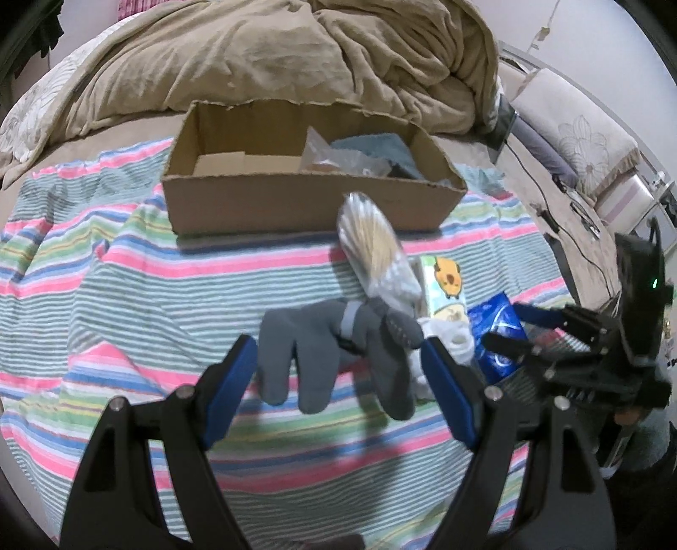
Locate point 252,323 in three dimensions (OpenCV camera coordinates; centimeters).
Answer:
(-5.7, 3.4, 17.0)

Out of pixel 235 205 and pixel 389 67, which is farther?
pixel 389 67

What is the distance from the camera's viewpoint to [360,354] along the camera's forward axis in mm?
155

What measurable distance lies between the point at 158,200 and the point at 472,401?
263mm

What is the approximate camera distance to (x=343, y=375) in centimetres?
17.9

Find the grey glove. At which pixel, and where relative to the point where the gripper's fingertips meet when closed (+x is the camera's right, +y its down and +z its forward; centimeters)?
(322, 356), offset (-0.8, 1.4, 1.7)

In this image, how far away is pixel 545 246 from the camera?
1.005 feet

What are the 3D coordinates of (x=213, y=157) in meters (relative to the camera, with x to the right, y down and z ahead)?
(-0.129, -0.122, 0.231)

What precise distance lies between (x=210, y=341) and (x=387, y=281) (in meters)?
0.122

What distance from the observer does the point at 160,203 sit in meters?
0.190

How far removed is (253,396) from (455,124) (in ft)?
2.142

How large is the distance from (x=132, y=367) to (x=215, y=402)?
0.095 m

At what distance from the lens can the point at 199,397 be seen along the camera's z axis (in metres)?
0.070

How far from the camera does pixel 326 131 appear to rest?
25.1 cm

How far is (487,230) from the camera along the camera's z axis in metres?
0.281

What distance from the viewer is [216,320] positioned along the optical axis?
0.534 ft

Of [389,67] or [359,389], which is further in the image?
[389,67]

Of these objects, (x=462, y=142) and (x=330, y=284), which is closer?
(x=330, y=284)
